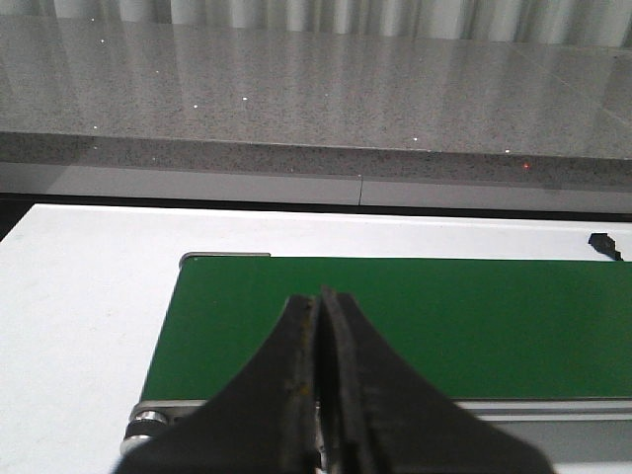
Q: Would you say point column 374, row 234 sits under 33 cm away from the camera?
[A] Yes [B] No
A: B
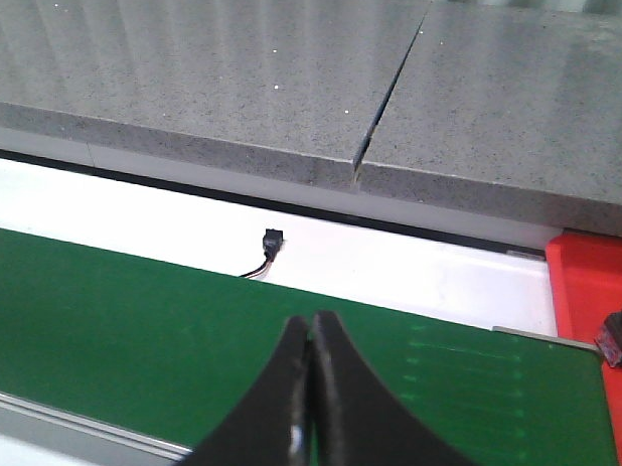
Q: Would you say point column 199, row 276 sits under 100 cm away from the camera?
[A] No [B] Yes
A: B
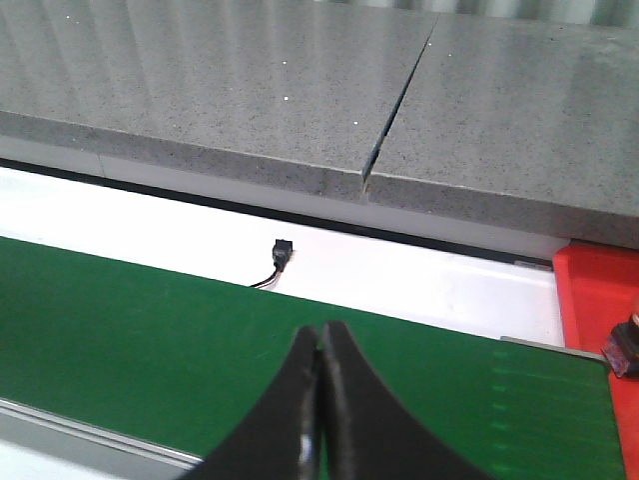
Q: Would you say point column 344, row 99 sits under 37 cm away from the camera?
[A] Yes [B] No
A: B
